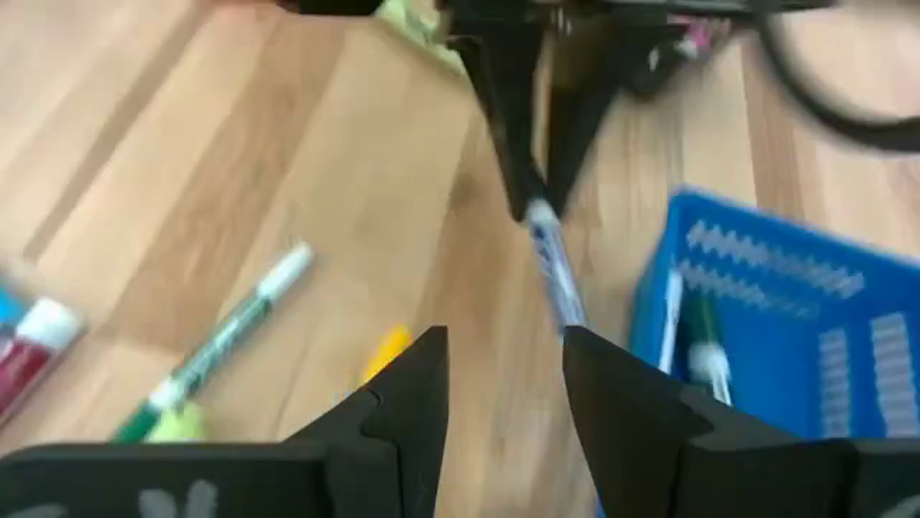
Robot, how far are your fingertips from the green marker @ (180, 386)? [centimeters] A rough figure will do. Distance is 15 centimeters.
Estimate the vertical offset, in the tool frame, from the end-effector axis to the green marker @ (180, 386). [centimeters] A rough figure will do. The gripper should go 6 centimeters down.
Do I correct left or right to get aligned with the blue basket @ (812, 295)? Looks like right.
